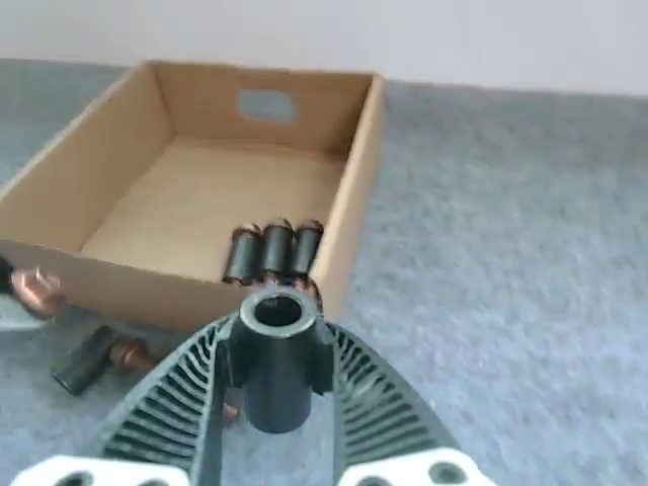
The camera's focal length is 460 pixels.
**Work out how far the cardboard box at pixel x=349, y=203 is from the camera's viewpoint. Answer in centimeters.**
I'd estimate 23.8 cm.

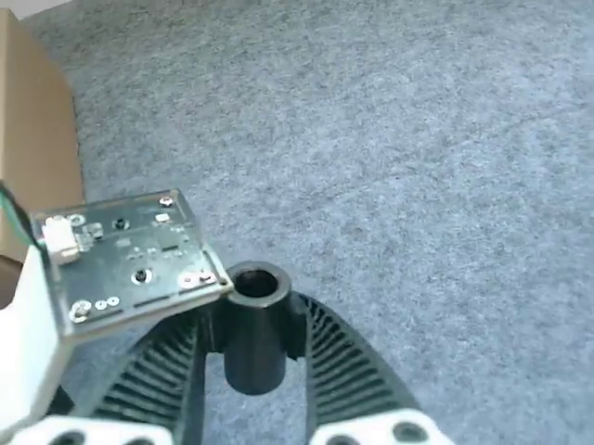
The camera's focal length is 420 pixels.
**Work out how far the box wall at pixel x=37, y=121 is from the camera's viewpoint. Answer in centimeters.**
I'd estimate 23.7 cm.

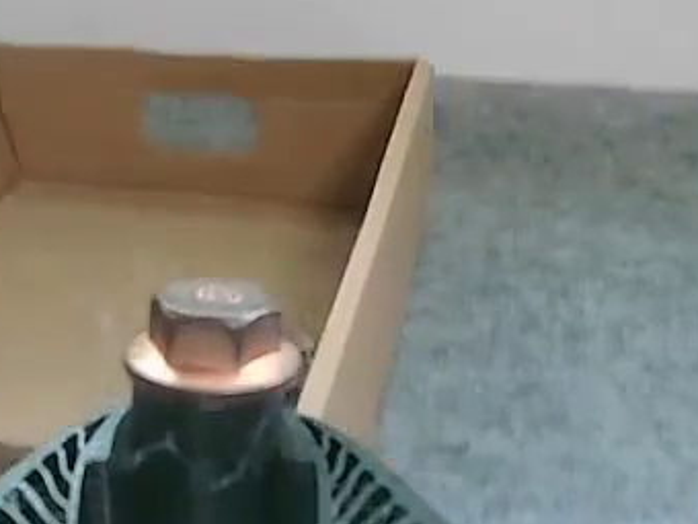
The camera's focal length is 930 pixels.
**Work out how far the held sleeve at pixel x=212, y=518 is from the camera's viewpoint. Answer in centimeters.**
I'd estimate 10.9 cm.

